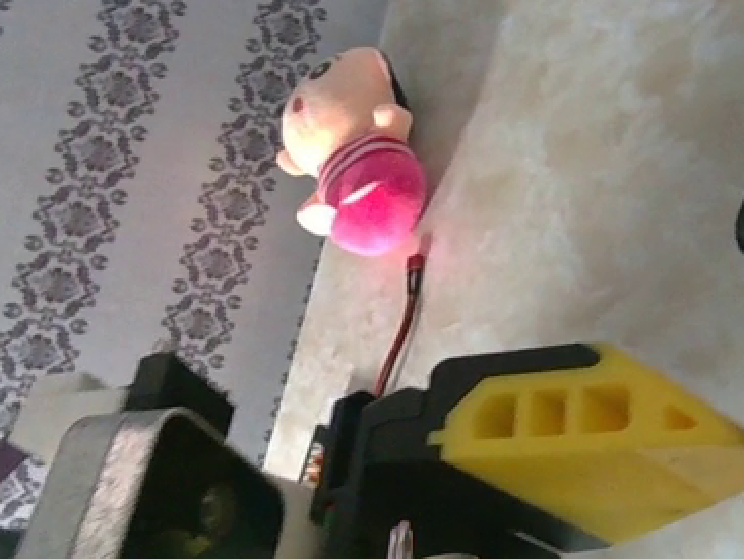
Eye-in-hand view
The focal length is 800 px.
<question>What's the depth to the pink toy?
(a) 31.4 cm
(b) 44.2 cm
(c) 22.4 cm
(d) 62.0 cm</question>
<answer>(d) 62.0 cm</answer>
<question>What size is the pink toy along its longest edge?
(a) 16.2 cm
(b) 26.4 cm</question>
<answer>(a) 16.2 cm</answer>
